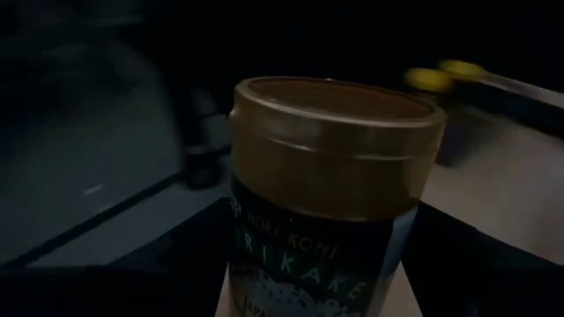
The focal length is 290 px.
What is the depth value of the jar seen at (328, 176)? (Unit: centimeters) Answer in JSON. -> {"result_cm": 6.4}
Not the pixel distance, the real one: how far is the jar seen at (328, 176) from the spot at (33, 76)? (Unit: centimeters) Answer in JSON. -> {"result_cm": 282.3}
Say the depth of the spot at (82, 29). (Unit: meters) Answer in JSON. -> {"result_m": 2.132}
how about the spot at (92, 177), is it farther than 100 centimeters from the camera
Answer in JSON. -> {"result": true}
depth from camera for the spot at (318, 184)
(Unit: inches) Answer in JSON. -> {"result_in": 2.6}
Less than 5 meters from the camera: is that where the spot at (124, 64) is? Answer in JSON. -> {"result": true}
